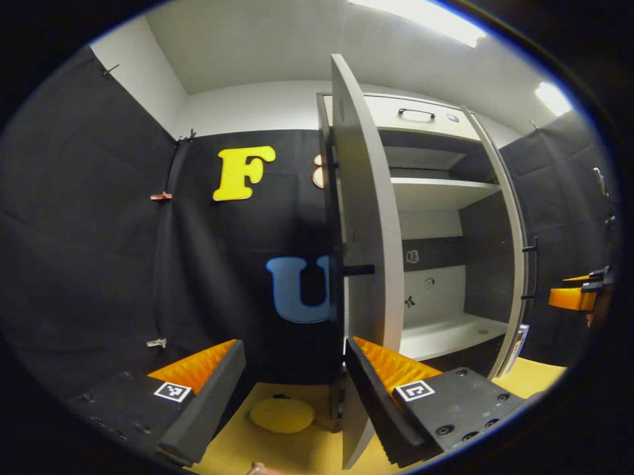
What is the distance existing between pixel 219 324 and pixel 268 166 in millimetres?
834

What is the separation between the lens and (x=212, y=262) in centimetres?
77.9

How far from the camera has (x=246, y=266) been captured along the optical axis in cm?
82.8

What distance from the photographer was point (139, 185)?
23.55 inches

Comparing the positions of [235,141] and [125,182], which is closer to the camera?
[125,182]

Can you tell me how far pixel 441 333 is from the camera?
48.8 centimetres

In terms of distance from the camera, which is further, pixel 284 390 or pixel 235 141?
pixel 235 141

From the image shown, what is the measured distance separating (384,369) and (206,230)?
34.41 inches

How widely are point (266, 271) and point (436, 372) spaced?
32.23 inches

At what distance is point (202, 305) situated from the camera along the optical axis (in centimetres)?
73.0

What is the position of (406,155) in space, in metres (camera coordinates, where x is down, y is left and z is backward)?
(-0.302, -0.301, -0.616)

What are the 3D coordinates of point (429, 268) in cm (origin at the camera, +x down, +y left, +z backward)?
(11.4, -37.7, -64.2)

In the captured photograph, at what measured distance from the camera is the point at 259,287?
0.826 meters

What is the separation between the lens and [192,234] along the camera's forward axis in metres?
0.775

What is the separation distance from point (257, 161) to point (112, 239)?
0.744 m

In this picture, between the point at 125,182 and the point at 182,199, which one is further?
the point at 182,199

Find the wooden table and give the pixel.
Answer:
(295, 451)

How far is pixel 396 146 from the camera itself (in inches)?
22.27
